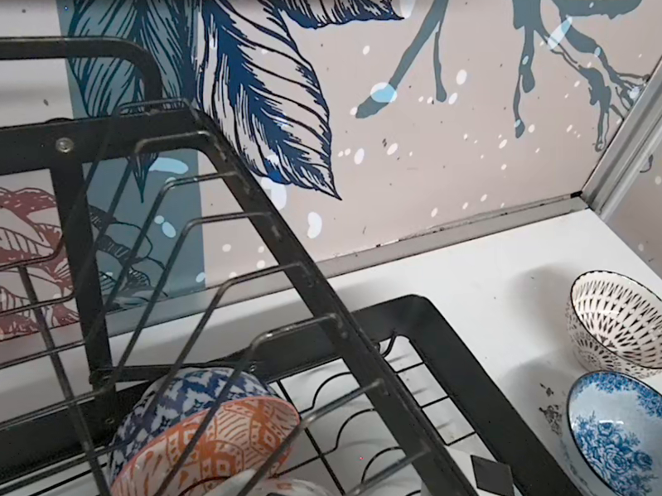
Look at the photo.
how far away is the surface at column 306, row 108 from the camera in this shot
I need it in inches. Format: JSON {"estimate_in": 19.1}
Range to the surface at column 572, row 61 (inches)? Format: JSON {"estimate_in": 24.0}
is the surface at column 42, row 198 nearer to camera compared to the surface at column 490, row 50
Format: JSON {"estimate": true}
